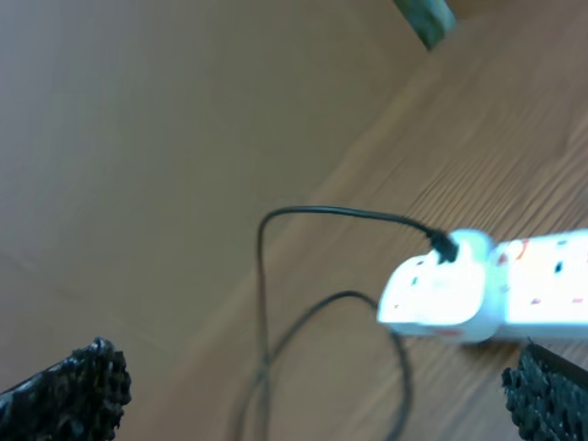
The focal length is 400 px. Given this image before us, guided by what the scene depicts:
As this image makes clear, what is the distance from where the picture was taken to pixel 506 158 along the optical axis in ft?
1.172

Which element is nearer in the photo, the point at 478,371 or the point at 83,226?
the point at 478,371

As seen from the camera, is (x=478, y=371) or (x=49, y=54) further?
(x=49, y=54)

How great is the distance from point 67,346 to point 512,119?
0.648m

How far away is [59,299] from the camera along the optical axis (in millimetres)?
579

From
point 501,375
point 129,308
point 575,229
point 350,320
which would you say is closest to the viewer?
point 501,375

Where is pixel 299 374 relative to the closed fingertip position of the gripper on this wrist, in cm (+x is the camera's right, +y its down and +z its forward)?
(-0.1, 11.6, 29.6)

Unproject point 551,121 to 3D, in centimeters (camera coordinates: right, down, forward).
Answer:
(23.4, -9.0, 34.1)

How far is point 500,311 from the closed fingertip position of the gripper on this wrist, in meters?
0.180

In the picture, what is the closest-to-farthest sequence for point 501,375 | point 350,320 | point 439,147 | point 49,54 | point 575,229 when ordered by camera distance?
point 501,375 < point 575,229 < point 350,320 < point 439,147 < point 49,54

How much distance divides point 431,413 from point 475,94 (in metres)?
0.377

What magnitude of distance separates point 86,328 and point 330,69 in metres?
0.538

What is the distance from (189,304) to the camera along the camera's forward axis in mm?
647

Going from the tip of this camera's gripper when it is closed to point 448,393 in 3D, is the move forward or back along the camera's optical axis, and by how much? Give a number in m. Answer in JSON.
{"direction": "forward", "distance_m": 0.165}

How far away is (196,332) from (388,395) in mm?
432

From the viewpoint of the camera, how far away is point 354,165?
0.610m

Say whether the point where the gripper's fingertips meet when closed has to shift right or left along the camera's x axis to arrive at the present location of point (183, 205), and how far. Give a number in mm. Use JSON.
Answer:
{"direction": "left", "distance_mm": 173}

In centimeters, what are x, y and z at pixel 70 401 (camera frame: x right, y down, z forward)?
(-4.1, 3.4, 7.7)

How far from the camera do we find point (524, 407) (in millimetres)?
88

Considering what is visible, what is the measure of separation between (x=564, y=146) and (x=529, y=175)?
1.40 inches

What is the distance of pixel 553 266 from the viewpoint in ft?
0.750

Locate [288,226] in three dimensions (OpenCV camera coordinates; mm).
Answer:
(-7, 9, 656)

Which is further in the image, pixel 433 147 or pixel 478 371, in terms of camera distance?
pixel 433 147

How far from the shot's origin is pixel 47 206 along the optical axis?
0.569 meters

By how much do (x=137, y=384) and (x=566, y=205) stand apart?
0.636 metres

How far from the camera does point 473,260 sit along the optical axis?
238mm

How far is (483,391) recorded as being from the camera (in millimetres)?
243
